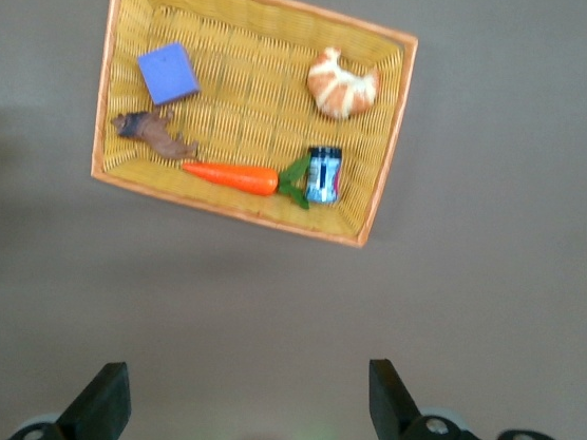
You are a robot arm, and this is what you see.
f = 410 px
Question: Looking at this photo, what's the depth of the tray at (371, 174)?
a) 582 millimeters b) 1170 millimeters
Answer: a)

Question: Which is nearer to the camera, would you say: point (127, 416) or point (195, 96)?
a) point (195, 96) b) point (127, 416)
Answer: b)

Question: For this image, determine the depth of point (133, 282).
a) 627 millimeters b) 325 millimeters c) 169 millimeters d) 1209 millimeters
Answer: a)

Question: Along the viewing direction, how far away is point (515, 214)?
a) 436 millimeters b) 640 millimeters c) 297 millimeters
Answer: b)

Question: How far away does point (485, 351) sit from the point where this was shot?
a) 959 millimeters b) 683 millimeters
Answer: b)

